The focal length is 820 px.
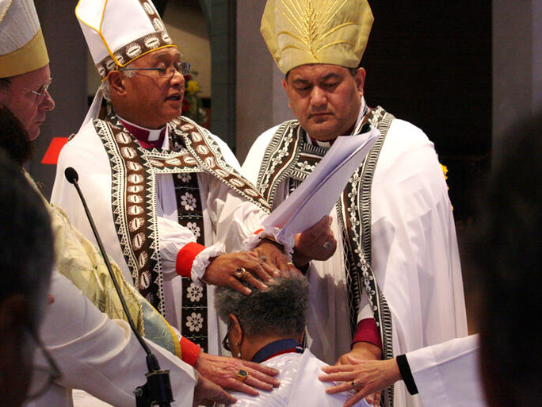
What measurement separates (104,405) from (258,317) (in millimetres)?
528

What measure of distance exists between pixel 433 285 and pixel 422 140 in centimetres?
62

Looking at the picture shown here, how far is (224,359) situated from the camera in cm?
253

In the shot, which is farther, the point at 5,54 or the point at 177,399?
the point at 5,54

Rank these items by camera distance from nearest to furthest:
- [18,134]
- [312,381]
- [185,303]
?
1. [18,134]
2. [312,381]
3. [185,303]

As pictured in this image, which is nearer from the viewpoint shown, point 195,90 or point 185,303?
point 185,303

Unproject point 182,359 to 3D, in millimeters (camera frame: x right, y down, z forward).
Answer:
(-276, 485, 2563)

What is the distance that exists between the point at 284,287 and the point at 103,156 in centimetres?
112

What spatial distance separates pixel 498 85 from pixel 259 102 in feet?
5.33

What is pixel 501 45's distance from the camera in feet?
16.9

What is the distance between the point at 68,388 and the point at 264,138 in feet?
6.06

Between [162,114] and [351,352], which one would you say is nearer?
[351,352]

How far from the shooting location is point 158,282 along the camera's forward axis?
10.3 ft

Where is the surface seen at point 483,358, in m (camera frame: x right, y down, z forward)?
(0.23, 0.16, 0.87)

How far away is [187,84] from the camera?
24.8 ft

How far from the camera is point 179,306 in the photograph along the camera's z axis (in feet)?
11.3

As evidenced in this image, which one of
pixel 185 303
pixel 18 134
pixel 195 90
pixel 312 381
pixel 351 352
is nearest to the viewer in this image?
pixel 18 134

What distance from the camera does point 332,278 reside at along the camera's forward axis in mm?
3277

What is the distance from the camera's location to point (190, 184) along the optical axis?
3541 millimetres

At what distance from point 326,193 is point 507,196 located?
193cm

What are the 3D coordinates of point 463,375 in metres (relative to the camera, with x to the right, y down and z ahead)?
(0.59, 0.52, 2.49)

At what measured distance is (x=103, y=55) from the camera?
11.8 ft

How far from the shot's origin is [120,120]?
3561mm
